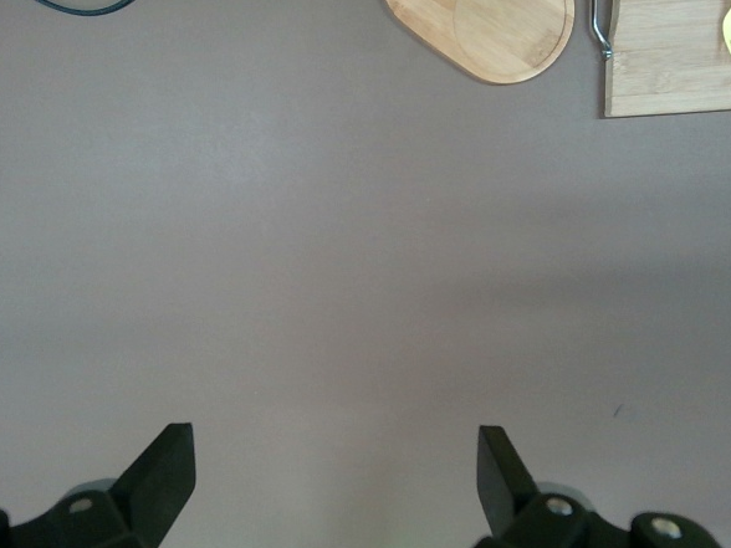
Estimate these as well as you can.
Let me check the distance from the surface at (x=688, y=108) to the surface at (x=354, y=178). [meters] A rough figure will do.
0.37 meters.
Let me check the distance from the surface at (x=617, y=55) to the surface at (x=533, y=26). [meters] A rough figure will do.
0.09 meters.
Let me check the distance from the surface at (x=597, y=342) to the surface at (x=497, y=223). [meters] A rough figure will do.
0.20 meters.
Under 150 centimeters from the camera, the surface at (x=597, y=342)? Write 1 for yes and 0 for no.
1
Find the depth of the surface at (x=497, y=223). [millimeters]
566 millimeters.
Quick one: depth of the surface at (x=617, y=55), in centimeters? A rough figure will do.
51 centimeters.
